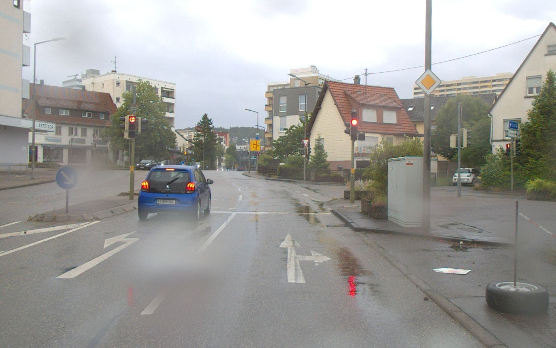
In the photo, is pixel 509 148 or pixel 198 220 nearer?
pixel 198 220

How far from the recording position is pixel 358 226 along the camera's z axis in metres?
12.4

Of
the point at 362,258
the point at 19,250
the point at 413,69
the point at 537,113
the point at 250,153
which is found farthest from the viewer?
the point at 250,153

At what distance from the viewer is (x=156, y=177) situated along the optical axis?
14264 millimetres

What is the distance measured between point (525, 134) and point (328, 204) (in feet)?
68.2

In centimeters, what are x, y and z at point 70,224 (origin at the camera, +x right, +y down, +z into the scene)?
(-505, 116, 1319)

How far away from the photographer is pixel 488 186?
36.0 m

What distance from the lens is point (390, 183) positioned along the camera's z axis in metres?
13.6

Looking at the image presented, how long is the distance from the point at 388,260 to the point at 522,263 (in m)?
2.00

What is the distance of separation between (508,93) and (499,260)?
33.6m

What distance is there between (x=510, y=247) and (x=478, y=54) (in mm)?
4027

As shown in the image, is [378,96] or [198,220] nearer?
[198,220]

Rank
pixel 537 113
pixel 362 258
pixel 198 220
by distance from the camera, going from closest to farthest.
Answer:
pixel 362 258
pixel 198 220
pixel 537 113

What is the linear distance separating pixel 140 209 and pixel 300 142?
40140mm

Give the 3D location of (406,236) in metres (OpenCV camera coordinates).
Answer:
(2.67, 1.24, 11.04)

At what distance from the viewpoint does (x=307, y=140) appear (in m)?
47.0

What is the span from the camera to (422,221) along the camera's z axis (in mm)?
11848

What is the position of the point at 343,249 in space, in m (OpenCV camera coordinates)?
(1.22, 1.32, 9.80)

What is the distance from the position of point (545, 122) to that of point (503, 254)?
29.1 meters

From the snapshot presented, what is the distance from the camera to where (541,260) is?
317 inches

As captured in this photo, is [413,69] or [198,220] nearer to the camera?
[413,69]

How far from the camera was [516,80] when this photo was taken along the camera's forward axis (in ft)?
124

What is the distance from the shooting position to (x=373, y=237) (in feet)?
36.0
